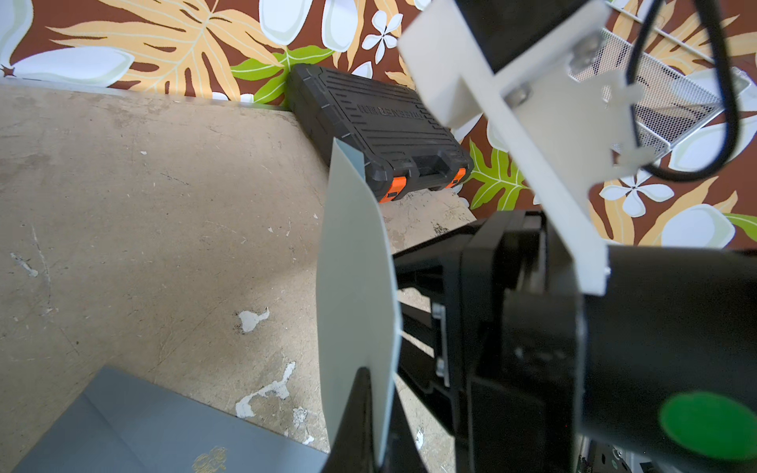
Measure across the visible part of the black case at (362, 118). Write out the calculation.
Physical span ≈ 29.1 cm
Edges: (317, 66), (423, 188)
Span in pixels = √((423 − 317)² + (188 − 66)²) = 162 px
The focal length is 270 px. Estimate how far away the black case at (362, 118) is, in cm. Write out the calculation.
Distance = focal length × physical span ÷ span in pixels = 270 × 29.1 ÷ 162 = 48.5 cm
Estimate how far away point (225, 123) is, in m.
0.406
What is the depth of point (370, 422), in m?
0.071
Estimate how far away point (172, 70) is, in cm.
39.0
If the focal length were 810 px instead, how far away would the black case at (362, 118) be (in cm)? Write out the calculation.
Distance = focal length × physical span ÷ span in pixels = 810 × 29.1 ÷ 162 = 145.5 cm
